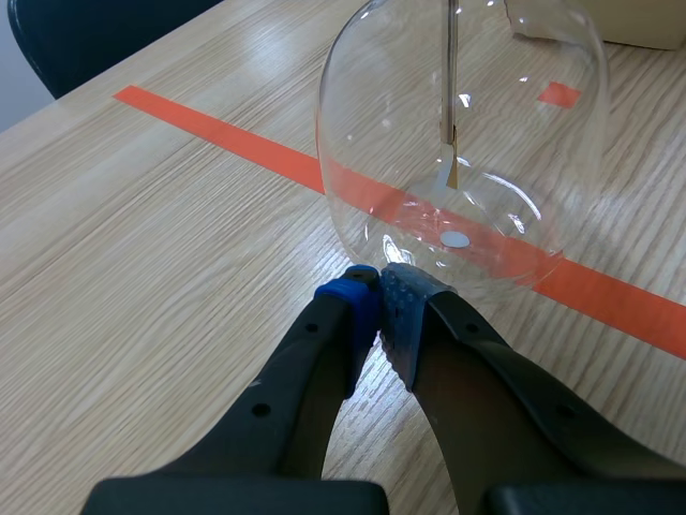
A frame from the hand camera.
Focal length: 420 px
[request] Tell me the distance from the viewpoint to the spot at (x=523, y=109). Answer in a sentence.
[reply] The camera is 22.6 centimetres from the spot at (x=523, y=109).
[request] What's the range from the camera to the spot at (x=19, y=386)? Tell me briefly.
[reply] Around 18.2 centimetres.
[request] How far from the camera would you say the spot at (x=301, y=381) is? Answer in a sentence.
[reply] I'd estimate 7.3 centimetres.
[request] Tell me the distance from the viewpoint to the spot at (x=44, y=108). Tell me briefly.
[reply] Roughly 36.9 centimetres.
[request] Guess how far the spot at (x=105, y=237) is from the lens. Answer in a sentence.
[reply] The camera is 23.5 centimetres from the spot at (x=105, y=237).
